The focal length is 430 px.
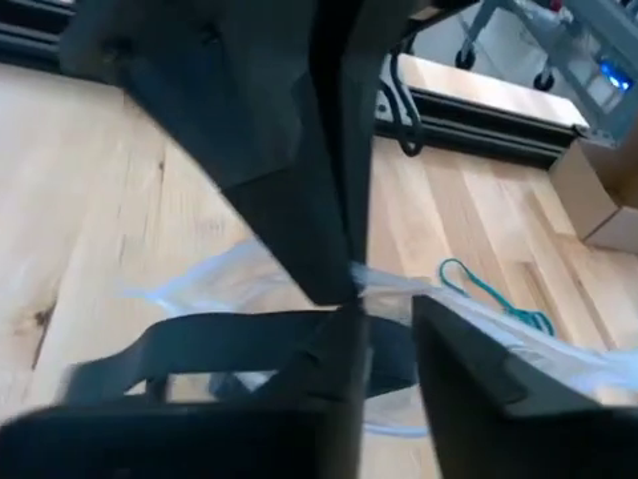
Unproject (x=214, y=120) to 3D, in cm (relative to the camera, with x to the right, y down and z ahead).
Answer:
(-2.0, -2.3, 8.7)

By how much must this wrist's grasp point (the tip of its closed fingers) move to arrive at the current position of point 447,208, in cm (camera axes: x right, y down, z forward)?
(9.6, -4.6, 27.2)

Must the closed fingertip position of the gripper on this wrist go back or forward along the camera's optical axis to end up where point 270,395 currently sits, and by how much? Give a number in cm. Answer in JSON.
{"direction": "back", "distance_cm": 4.9}

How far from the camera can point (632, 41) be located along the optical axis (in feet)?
4.140

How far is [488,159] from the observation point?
452 mm

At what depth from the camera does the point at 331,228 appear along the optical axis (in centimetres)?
9.4

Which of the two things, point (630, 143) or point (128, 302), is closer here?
point (128, 302)

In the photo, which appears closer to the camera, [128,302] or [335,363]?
[335,363]

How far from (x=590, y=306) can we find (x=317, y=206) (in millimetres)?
354

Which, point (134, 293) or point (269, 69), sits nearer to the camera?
point (269, 69)

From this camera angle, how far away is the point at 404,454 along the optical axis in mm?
235

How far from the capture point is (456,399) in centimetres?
7.2

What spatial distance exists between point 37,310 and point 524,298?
32.6 cm

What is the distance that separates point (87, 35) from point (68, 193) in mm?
235

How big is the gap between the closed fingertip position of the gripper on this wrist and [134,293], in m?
0.193

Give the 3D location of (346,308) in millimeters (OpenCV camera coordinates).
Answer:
(6, 14, 90)

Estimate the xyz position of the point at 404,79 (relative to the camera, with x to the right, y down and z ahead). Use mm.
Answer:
(101, -187, 493)

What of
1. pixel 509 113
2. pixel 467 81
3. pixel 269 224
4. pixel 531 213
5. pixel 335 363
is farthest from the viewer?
pixel 467 81

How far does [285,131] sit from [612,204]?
1.310 feet

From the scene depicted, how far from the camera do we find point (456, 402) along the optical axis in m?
0.072

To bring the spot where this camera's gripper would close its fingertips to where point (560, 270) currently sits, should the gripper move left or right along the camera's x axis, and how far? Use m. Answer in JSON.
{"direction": "right", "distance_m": 0.197}

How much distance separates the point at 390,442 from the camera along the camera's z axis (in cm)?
23.7

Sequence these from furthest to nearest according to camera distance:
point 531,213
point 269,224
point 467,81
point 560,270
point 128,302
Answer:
1. point 467,81
2. point 531,213
3. point 560,270
4. point 128,302
5. point 269,224

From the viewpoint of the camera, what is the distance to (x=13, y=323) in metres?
0.228

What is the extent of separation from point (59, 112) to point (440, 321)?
339 millimetres

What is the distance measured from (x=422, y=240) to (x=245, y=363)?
0.251 metres

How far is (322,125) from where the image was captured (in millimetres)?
102
